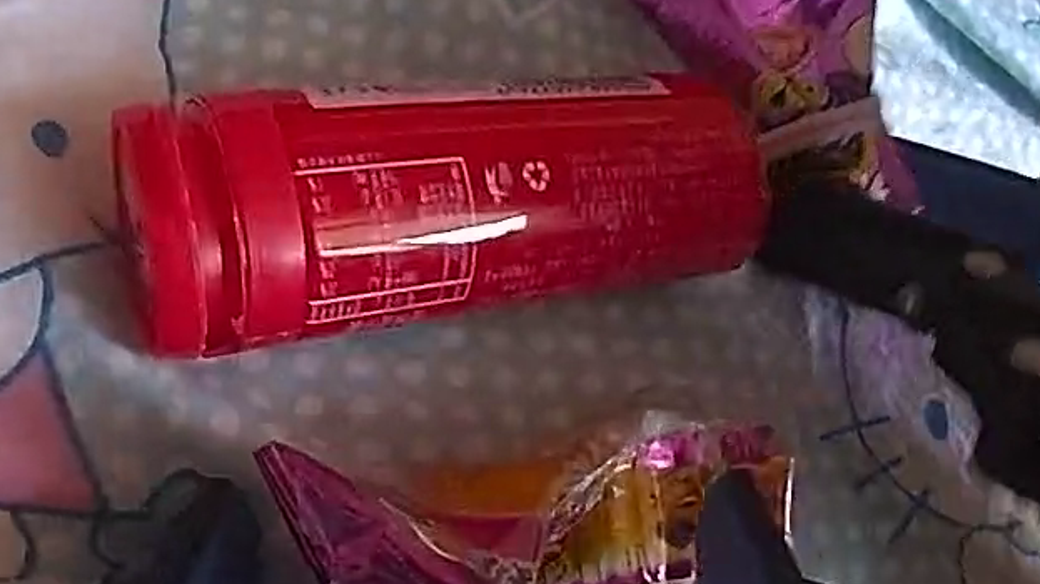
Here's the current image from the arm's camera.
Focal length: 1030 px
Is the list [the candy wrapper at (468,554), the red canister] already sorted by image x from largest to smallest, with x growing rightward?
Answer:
Yes.
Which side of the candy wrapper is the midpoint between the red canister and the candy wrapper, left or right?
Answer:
Left.
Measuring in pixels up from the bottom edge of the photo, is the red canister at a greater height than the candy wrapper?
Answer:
Yes.
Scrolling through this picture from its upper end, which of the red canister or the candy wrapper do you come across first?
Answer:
The red canister.
